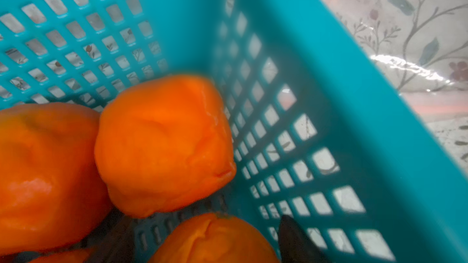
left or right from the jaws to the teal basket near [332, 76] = right
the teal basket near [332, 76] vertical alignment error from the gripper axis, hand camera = 68 mm up
